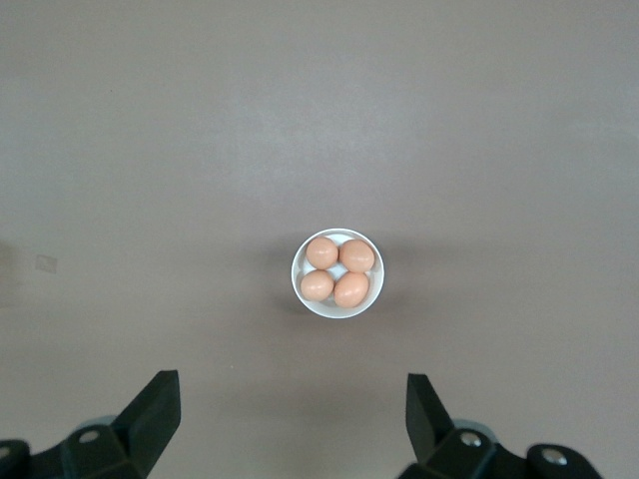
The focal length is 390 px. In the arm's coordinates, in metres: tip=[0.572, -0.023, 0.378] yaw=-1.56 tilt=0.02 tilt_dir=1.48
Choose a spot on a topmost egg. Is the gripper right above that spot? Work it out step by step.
Topmost egg: at (322, 251)
Where the gripper would land: (315, 258)
Offset right in the image ~ 0.009 m
Offset up in the image ~ 0.008 m
Image right, in the arm's axes = (cos(yaw), sin(yaw)) = (cos(-1.56), sin(-1.56)) = (0.011, -1.000)
Image up, in the arm's axes = (-sin(yaw), cos(yaw)) = (1.000, 0.011)
Move = offset right * image right + offset up * image up = 0.009 * (0.011, -1.000) + 0.008 * (1.000, 0.011) = (0.008, -0.009) m
Target = tip + move = (0.572, -0.023) + (0.008, -0.009) = (0.580, -0.032) m
Length of the move = sqrt(0.008**2 + (-0.009)**2) = 0.012 m
Lined up (within 0.02 m)? 0.012 < 0.02, so yes
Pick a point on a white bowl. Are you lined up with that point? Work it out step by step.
White bowl: at (324, 308)
Where the gripper would land: (315, 258)
Offset right in the image ~ 0.011 m
Offset up in the image ~ -0.072 m
Image right, in the arm's axes = (cos(yaw), sin(yaw)) = (cos(-1.56), sin(-1.56)) = (0.011, -1.000)
Image up, in the arm's axes = (-sin(yaw), cos(yaw)) = (1.000, 0.011)
Move = offset right * image right + offset up * image up = 0.011 * (0.011, -1.000) + (-0.072) * (1.000, 0.011) = (-0.072, -0.012) m
Target = tip + move = (0.572, -0.023) + (-0.072, -0.012) = (0.500, -0.035) m
Length of the move = sqrt((-0.072)**2 + (-0.012)**2) = 0.073 m
Lined up (within 0.02 m)? 0.073 >= 0.02, so no
